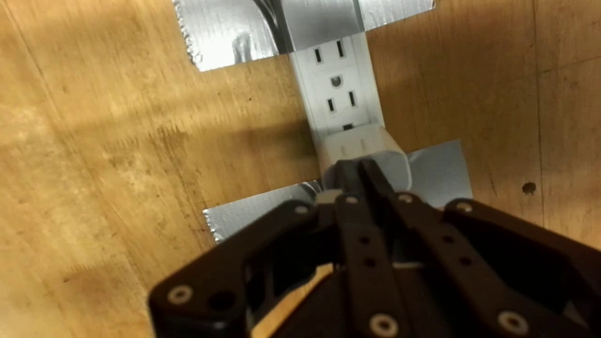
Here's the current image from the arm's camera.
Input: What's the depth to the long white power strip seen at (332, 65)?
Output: around 19.2 cm
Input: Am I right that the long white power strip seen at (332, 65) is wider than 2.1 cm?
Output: yes
